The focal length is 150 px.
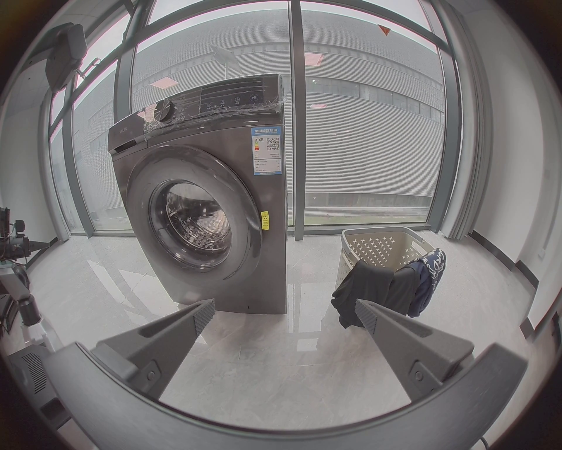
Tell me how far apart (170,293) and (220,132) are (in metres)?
0.74

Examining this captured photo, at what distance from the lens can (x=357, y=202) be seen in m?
1.21

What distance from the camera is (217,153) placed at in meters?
0.33

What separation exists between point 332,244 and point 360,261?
71.6cm

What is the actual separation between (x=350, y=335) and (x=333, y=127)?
123.1cm

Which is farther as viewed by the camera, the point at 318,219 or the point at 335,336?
the point at 318,219

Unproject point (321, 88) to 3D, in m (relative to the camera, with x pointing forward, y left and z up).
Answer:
(0.809, -0.274, 0.937)

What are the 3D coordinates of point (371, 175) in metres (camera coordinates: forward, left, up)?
(1.096, -0.733, 0.405)

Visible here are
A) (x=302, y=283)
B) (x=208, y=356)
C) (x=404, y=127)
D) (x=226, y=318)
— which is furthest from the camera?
(x=404, y=127)

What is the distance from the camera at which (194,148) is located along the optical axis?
28.8 centimetres

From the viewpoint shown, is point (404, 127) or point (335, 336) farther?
point (404, 127)

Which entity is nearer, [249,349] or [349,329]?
[249,349]

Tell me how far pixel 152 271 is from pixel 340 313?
3.890 feet

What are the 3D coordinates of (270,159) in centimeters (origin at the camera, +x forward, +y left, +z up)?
(33.3, 2.4, 15.0)

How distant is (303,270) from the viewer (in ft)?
2.94

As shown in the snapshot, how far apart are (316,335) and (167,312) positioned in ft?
2.37

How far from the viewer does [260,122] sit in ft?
0.96

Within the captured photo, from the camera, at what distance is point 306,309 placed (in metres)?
0.65

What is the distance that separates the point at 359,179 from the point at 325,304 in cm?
96.2

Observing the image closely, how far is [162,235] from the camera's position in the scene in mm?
457

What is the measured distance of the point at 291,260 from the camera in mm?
983

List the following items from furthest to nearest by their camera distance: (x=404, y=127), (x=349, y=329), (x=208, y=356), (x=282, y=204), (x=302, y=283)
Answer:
(x=404, y=127), (x=302, y=283), (x=349, y=329), (x=208, y=356), (x=282, y=204)

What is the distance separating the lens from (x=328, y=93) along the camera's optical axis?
2.713 ft
